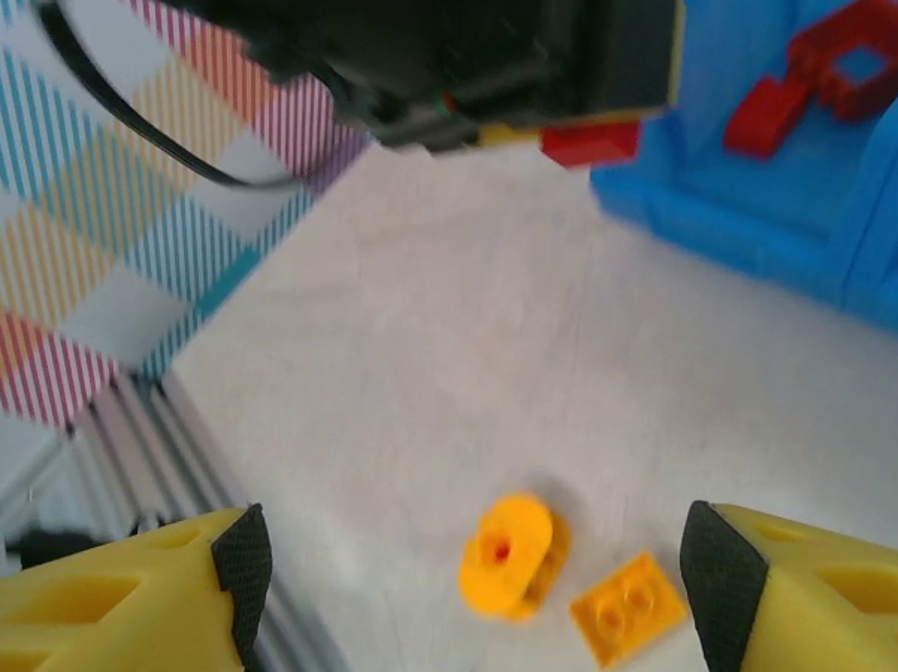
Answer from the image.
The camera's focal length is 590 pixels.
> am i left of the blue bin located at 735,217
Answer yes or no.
yes
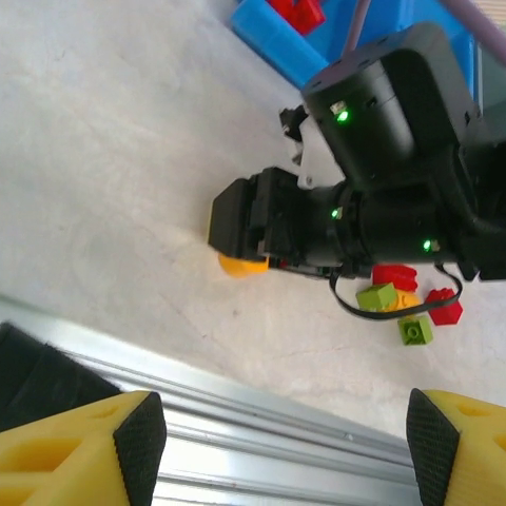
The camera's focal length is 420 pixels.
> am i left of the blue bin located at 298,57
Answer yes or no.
yes
